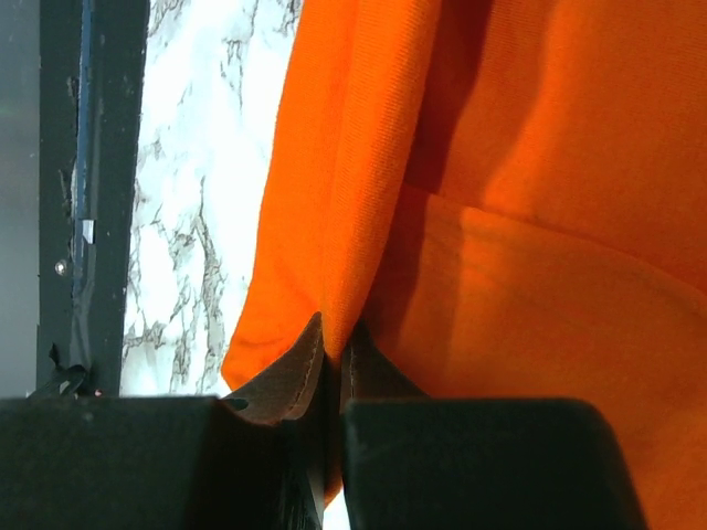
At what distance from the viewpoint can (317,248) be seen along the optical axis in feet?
0.48

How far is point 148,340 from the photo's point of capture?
0.830 feet

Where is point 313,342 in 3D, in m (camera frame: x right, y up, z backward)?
(-0.012, -0.020, -0.116)

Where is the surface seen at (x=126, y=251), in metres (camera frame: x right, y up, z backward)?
(-0.137, 0.010, -0.256)

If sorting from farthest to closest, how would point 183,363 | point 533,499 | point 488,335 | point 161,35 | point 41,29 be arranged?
point 41,29
point 183,363
point 161,35
point 488,335
point 533,499

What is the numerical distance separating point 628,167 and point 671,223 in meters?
0.02

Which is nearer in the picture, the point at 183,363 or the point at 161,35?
the point at 161,35

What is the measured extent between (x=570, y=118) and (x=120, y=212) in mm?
243

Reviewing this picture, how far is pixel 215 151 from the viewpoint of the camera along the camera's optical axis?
0.20m

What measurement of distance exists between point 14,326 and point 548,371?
1.477 feet

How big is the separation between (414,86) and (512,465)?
98 mm

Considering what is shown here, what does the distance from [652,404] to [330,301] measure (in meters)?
0.09

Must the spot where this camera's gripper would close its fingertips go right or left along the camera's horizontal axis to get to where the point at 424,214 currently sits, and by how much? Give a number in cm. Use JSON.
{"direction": "right", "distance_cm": 2.6}

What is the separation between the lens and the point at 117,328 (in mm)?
275

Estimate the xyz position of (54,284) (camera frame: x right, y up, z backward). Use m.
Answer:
(-0.225, -0.013, -0.319)

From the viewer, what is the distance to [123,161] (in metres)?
0.25

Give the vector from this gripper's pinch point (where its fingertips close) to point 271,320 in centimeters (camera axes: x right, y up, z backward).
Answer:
(-2.6, -0.1, -1.5)

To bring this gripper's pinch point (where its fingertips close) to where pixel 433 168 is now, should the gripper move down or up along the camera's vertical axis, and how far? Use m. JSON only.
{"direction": "up", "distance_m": 0.048}

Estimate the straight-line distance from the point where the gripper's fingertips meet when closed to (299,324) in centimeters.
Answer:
1.6

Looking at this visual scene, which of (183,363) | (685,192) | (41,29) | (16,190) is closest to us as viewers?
(685,192)

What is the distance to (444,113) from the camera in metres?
0.12

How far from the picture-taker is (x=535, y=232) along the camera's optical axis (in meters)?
0.11

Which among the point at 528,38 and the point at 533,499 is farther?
the point at 528,38

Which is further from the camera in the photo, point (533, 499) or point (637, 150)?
point (637, 150)

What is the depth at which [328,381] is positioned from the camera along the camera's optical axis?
112 millimetres

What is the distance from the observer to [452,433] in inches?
1.28

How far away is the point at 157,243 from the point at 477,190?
0.18m
